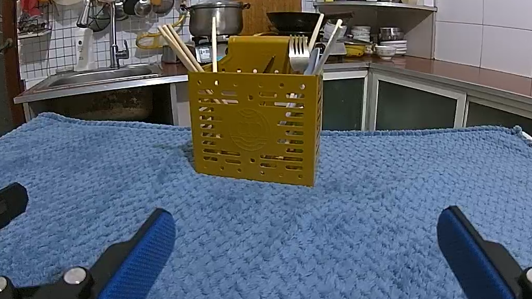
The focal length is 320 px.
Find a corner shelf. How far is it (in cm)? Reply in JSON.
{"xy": [390, 5], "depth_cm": 167.7}
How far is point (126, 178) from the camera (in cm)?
35.5
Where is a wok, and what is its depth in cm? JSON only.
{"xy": [293, 18], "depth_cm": 148.1}
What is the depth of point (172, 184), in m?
0.356
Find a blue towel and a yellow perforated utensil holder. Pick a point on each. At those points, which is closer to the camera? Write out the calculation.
Blue towel: at (304, 231), depth ≈ 28.5 cm
Yellow perforated utensil holder: at (255, 127), depth ≈ 36.3 cm
Depths: 28.5 < 36.3
Closer to the camera: blue towel
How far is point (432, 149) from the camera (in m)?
0.482
